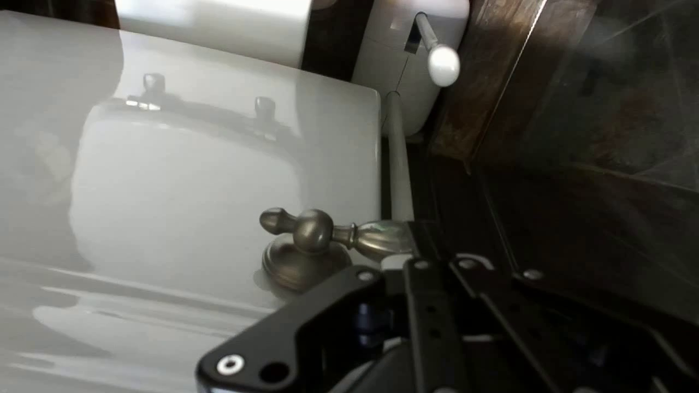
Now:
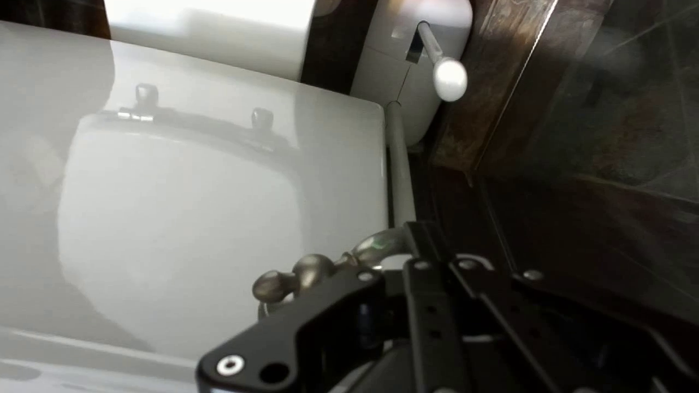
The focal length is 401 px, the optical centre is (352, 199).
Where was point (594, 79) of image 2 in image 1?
[591, 68]
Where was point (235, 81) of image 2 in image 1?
[238, 68]
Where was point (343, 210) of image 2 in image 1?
[339, 182]
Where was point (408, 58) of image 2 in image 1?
[407, 48]
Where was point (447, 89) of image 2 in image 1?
[441, 74]
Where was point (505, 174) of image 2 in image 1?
[503, 163]
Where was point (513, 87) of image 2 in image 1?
[509, 76]
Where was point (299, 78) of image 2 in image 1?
[300, 67]
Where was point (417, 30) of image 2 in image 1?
[415, 21]
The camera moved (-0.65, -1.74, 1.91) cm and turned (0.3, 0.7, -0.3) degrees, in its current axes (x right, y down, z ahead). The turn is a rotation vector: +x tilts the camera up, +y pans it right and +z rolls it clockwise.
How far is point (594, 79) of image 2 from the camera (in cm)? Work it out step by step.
In image 1: (591, 68)
Lens distortion: small
Corrected for the turn = (591, 68) rotated by (-0.3, -0.7, 0.3) degrees = (585, 72)
Disparity in x = 585 - 594 = -9 px, too small to triangulate
Estimated depth ≈ 70.9 cm
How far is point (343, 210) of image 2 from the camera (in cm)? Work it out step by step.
In image 1: (339, 182)
Lens distortion: small
Corrected for the turn = (339, 182) rotated by (-0.3, -0.7, 0.3) degrees = (334, 184)
Disparity in y = 184 - 210 = -26 px
Pixels from centre = 184 - 199 = -15 px
Depth = (focal length × move down - pixels from centre × move ahead) / disparity = (401 × (-1.74) - (-15) × 1.91) / (-26) = (-697.74 - (-28.65)) / (-26) = -669.09 / (-26) = 25.7 cm
